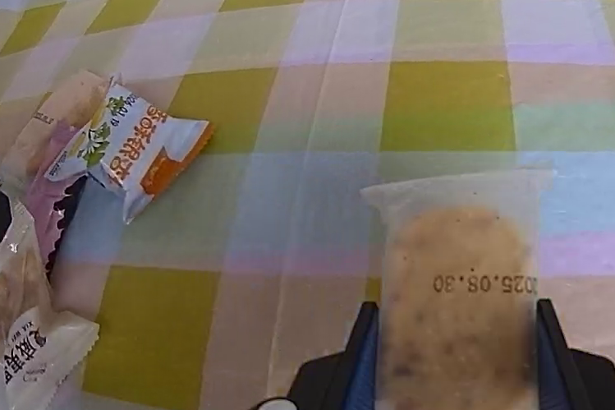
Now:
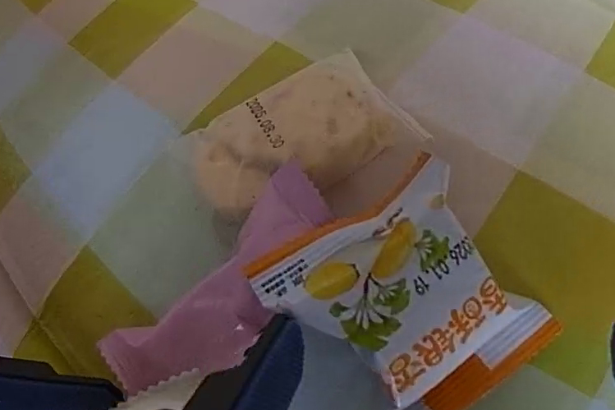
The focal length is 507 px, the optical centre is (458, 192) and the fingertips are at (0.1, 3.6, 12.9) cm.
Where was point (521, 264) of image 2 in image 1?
[192, 113]
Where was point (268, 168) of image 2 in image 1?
[46, 136]
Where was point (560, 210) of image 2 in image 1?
[210, 80]
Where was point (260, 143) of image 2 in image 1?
[40, 130]
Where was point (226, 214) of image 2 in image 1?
[31, 173]
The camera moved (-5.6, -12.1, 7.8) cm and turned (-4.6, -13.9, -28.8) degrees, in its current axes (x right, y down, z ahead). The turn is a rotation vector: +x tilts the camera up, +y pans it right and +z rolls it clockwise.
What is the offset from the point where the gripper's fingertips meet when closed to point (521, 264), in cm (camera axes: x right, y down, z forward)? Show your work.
Match in image 1: (192, 113)
Lens distortion: too large to triangulate
Depth by eye ≈ 15.5 cm
Right of the camera = (x - centre x) · depth / focal length = (521 - 458) · 15.5 / 507 = 1.9 cm
Down from the camera = (y - centre y) · depth / focal length = (264 - 192) · 15.5 / 507 = 2.2 cm
From the fingertips = (right, down, depth) - fingertips = (1.9, 2.2, 15.5) - (0.1, 3.6, 12.9) = (1.8, -1.4, 2.6) cm
Is that point where the fingertips would close? no
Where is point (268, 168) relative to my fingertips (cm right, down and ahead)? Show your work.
Match in image 1: (46, 136)
Lens distortion: too large to triangulate
Depth by eye ≈ 14.7 cm
Right of the camera ≈ -5.8 cm
Down from the camera ≈ -0.8 cm
From the fingertips = (right, down, depth) - fingertips = (-5.8, -0.8, 14.7) - (0.1, 3.6, 12.9) = (-5.9, -4.4, 1.8) cm
Is that point where the fingertips would close? no
